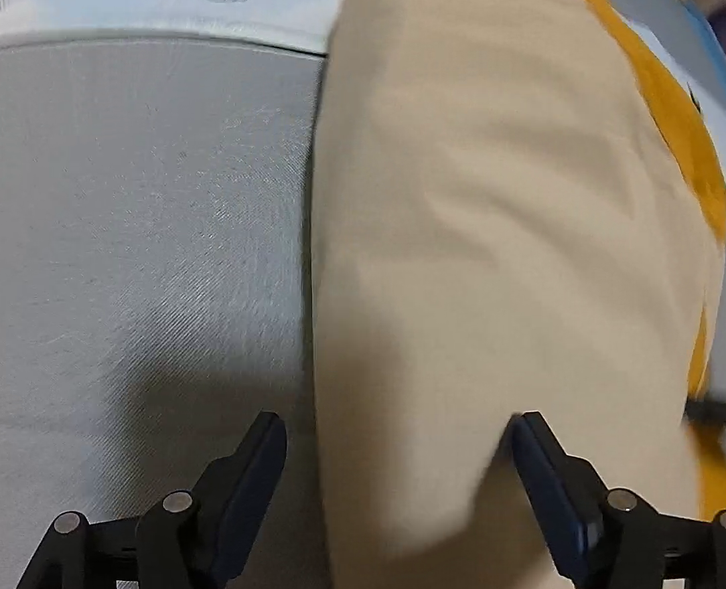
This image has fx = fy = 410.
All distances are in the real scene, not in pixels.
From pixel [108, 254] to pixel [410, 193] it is 13 cm.
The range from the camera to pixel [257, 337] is 17 cm.
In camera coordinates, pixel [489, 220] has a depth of 13 cm.
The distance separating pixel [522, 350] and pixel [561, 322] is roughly 2 cm.
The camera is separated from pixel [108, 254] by 15 cm.
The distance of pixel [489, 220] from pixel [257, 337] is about 10 cm.
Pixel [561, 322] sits 14 cm from the camera.
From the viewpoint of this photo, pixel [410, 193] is 13 cm away.
